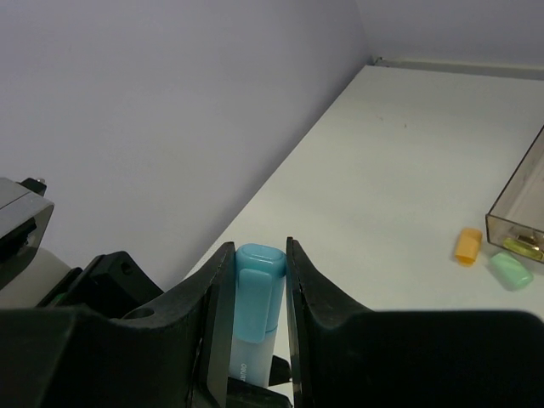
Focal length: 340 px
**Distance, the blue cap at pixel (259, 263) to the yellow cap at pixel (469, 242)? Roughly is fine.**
35cm

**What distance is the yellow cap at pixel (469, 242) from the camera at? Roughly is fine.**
40cm

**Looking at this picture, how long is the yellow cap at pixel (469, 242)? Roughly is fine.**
5cm

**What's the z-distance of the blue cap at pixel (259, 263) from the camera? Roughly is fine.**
14cm

